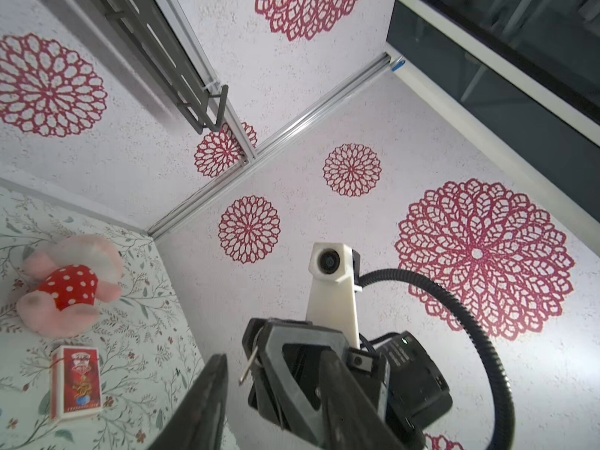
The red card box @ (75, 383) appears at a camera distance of 317mm.
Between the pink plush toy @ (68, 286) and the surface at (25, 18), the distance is 360mm.
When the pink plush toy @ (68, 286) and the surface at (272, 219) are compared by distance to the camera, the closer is the pink plush toy @ (68, 286).
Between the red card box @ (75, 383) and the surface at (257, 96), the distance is 646mm.
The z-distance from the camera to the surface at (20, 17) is 305mm.
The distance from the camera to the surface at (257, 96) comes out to 647mm.
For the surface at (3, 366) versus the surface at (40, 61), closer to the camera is the surface at (3, 366).
